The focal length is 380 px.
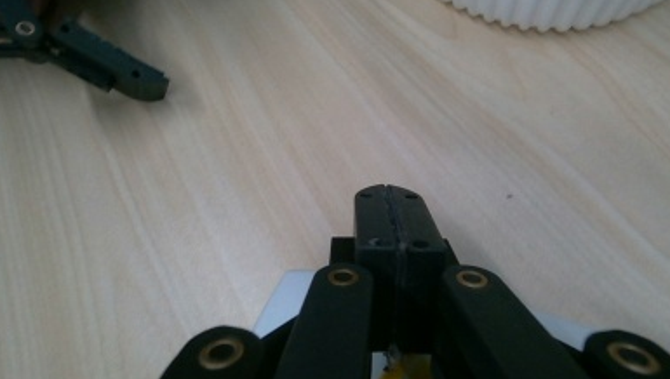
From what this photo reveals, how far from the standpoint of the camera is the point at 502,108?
0.14 metres

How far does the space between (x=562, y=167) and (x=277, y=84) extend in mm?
120

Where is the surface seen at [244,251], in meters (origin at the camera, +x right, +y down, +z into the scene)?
(-0.033, 0.023, 0.142)

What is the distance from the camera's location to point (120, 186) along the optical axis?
0.16 m

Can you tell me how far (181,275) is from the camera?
143 mm

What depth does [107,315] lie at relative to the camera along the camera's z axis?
0.464ft

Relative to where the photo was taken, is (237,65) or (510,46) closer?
(510,46)

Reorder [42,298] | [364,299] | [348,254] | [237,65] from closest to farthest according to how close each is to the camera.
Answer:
[364,299]
[348,254]
[42,298]
[237,65]

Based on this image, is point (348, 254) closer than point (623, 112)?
Yes

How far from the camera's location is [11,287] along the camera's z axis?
0.504 feet

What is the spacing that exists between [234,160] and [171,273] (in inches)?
1.97

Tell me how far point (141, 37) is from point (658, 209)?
0.24 m

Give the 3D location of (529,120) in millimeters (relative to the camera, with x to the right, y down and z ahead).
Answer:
(74, -26, 141)

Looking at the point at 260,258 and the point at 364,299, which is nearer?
the point at 364,299

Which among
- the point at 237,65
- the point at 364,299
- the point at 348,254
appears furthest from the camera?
the point at 237,65

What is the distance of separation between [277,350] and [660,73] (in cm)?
16.8

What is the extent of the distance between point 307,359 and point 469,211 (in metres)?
0.10

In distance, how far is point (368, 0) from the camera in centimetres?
18.0

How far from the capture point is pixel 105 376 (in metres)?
0.13

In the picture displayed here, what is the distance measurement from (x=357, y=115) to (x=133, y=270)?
0.11 metres

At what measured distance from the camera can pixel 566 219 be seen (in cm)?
12.5

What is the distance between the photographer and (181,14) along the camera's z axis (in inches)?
7.93

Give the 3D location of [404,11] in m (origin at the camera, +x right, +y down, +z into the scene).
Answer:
(0.032, -0.083, 0.173)
